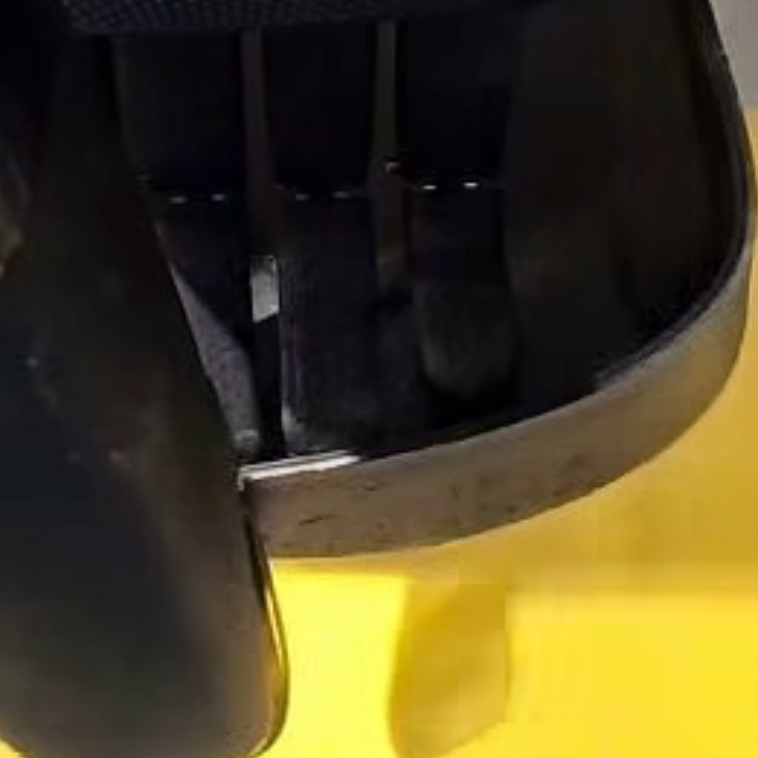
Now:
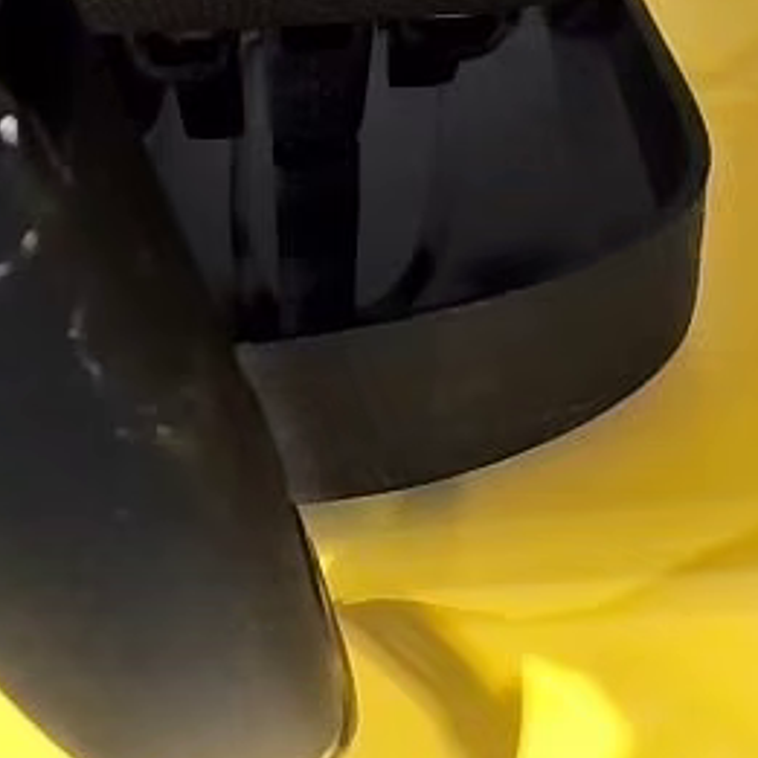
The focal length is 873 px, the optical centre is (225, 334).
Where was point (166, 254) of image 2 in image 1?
on the gripper
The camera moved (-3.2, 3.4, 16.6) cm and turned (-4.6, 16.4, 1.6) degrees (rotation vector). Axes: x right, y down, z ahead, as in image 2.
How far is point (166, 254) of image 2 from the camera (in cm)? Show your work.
Match in image 1: it moves with the camera, so can't triangulate
Depth by eye ≈ 6.3 cm
